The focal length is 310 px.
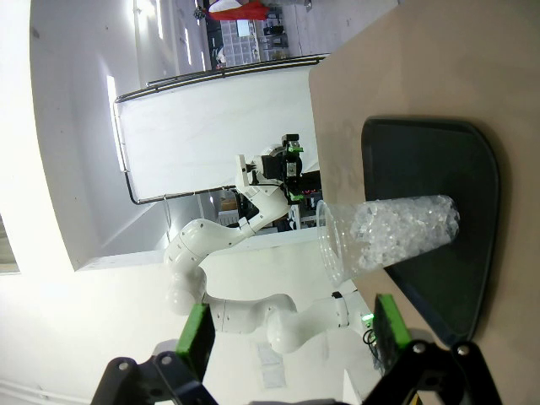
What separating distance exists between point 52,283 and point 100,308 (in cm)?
53.2

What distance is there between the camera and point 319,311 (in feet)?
2.95

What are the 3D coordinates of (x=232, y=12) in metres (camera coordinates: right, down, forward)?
(-0.502, -2.670, 3.405)

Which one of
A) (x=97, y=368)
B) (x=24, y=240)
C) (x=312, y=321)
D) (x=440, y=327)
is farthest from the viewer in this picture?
(x=97, y=368)

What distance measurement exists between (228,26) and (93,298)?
20.286 feet

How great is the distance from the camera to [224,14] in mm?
3454

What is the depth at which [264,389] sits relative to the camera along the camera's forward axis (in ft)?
7.54

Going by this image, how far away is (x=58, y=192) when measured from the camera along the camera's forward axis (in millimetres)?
2127

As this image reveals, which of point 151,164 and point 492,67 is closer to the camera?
point 492,67

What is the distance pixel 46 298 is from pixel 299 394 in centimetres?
242.2

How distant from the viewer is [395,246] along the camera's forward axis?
286 millimetres

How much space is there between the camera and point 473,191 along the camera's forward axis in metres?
0.26

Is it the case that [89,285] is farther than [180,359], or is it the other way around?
[89,285]

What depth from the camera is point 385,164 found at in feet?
1.56

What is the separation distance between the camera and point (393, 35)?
34.1cm

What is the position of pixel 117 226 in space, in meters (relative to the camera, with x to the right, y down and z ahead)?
(-1.667, 0.161, 3.021)

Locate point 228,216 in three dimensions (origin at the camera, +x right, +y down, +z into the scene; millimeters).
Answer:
(-925, 101, 6648)

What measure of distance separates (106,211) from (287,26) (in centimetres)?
468.0

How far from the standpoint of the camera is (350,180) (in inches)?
26.68

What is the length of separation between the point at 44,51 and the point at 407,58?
294.0 cm

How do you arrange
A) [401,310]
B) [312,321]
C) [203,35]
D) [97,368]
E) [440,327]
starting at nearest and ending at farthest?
[440,327], [401,310], [312,321], [97,368], [203,35]

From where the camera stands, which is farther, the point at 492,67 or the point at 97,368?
the point at 97,368

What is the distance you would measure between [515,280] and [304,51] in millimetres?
4803
